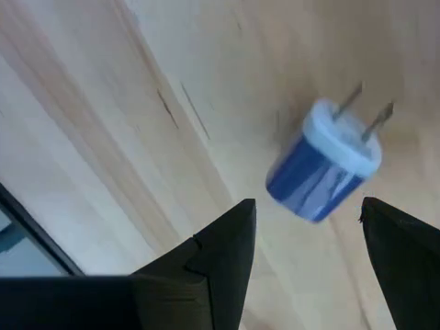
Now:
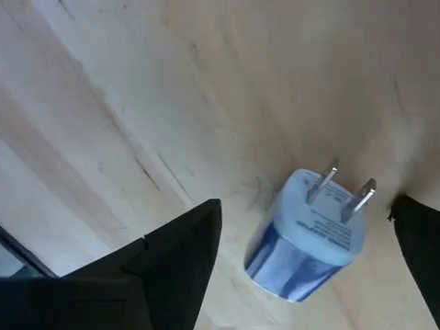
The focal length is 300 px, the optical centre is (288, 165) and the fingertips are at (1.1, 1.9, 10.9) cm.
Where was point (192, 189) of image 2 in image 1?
[209, 123]
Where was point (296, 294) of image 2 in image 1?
[314, 213]
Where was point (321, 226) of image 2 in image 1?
[346, 140]
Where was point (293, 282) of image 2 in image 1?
[314, 198]
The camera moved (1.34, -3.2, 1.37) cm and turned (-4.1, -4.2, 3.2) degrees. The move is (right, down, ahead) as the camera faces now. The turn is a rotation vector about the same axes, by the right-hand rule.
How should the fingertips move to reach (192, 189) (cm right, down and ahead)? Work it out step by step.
Same point in image 1: (209, 123)
Lens distortion: small
Without the rotation = (209, 123) rotated by (4.1, 4.2, -3.2) degrees = (229, 106)
Disparity in y = 106 - 189 = -83 px
Pixels from centre = 106 - 165 = -59 px
Depth = (focal length * move down - pixels from centre * move ahead) / disparity = (300 * (-3.2) - (-59) * 1.37) / (-83) = (-960 - (-80.83)) / (-83) = -879.17 / (-83) = 10.6 cm
Right of the camera = (x - centre x) * depth / focal length = (192 - 288) * 10.6 / 300 = -3.4 cm
Down from the camera = (y - centre y) * depth / focal length = (189 - 165) * 10.6 / 300 = 0.8 cm
From the fingertips = (right, down, depth) - fingertips = (-3.4, 0.8, 10.6) - (1.1, 1.9, 10.9) = (-4.5, -1.1, -0.3) cm
Would closing now pinch that exact spot? maybe
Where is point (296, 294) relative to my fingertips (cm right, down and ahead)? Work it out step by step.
Same point in image 1: (314, 213)
Lens distortion: small
Without the rotation = (314, 213) rotated by (4.1, 4.2, -3.2) degrees = (338, 189)
Disparity in y = 189 - 294 = -105 px
Pixels from centre = 189 - 165 = 24 px
Depth = (focal length * move down - pixels from centre * move ahead) / disparity = (300 * (-3.2) - 24 * 1.37) / (-105) = (-960 - 32.88) / (-105) = -992.88 / (-105) = 9.5 cm
Right of the camera = (x - centre x) * depth / focal length = (296 - 288) * 9.5 / 300 = 0.3 cm
Down from the camera = (y - centre y) * depth / focal length = (294 - 165) * 9.5 / 300 = 4.1 cm
From the fingertips = (right, down, depth) - fingertips = (0.3, 4.1, 9.5) - (1.1, 1.9, 10.9) = (-0.8, 2.2, -1.4) cm
Would closing now pinch that exact spot? maybe
